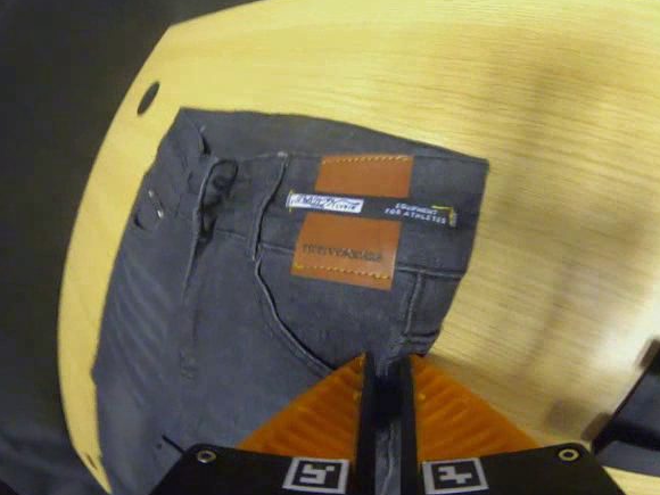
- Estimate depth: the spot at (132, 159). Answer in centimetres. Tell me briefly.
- The distance from the camera to the spot at (132, 159) is 36.2 centimetres.
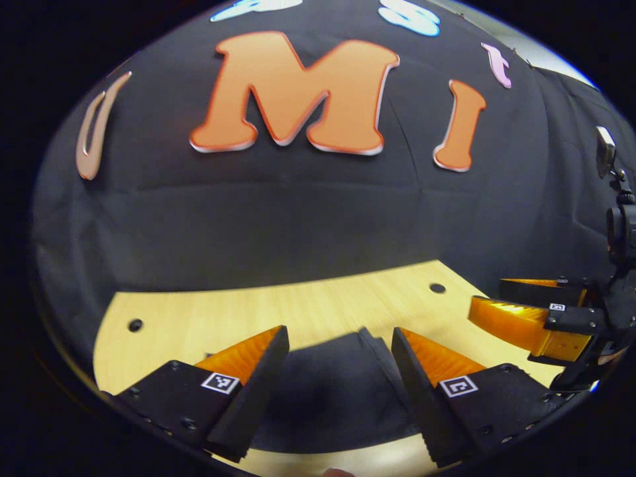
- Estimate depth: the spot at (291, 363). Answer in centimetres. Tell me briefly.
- The distance from the camera to the spot at (291, 363) is 31.4 centimetres.
